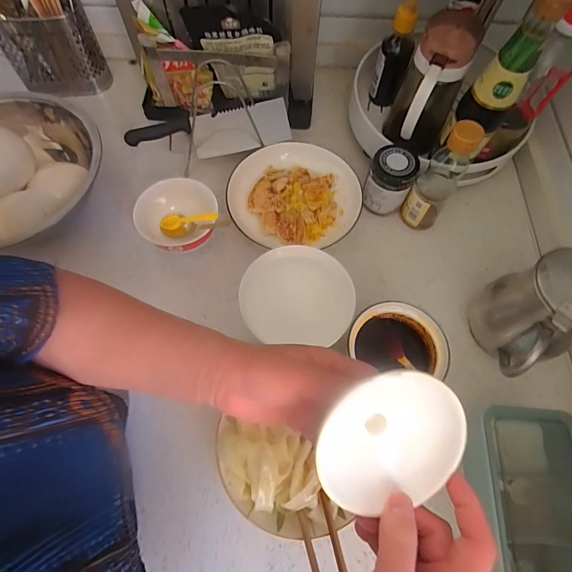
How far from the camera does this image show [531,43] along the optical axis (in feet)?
1.259

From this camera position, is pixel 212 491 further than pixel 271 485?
Yes

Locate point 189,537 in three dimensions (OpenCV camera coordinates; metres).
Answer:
(-0.106, 0.279, 0.401)

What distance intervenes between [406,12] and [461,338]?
1.535ft

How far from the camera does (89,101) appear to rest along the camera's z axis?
2.214ft

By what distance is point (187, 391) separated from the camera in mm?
288

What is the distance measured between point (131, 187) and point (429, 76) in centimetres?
46.8

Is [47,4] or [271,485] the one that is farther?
[47,4]

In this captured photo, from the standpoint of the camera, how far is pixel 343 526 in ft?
1.184

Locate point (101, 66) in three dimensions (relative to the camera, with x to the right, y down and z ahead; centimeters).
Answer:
(-33.1, -39.2, 64.6)

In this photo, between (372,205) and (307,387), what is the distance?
15.26 inches

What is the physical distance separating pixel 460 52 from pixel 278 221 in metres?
0.334

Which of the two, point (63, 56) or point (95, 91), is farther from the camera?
point (95, 91)

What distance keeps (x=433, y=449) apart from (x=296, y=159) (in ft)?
1.540

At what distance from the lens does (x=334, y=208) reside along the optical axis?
56.9cm

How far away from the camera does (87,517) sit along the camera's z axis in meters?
0.262

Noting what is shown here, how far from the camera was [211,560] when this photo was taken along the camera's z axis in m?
0.395

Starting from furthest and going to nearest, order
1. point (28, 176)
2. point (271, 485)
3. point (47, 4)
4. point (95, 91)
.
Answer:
point (95, 91) > point (47, 4) > point (28, 176) > point (271, 485)

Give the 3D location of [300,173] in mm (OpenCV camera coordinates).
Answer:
(23, -183, 590)

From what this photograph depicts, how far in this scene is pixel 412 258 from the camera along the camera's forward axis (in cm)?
55.0

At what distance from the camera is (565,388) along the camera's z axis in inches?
19.13

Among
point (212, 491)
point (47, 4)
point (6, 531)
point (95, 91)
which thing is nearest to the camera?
point (6, 531)

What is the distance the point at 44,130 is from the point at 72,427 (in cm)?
53.2
